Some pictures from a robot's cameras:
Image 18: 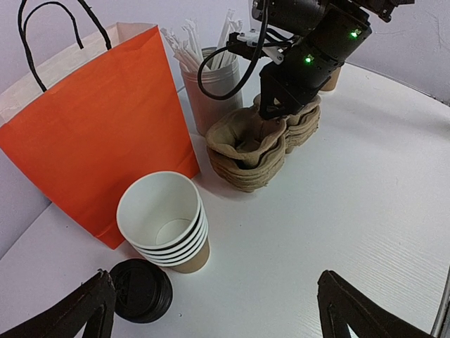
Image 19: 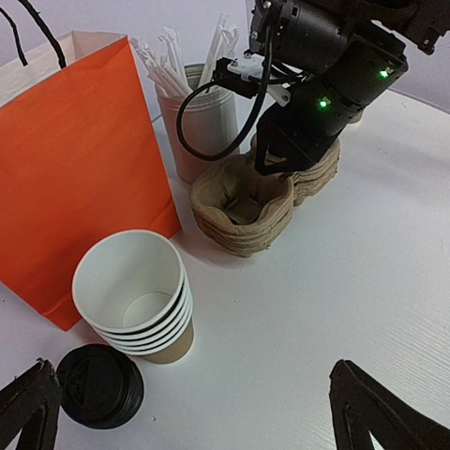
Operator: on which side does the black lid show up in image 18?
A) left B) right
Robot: A) left
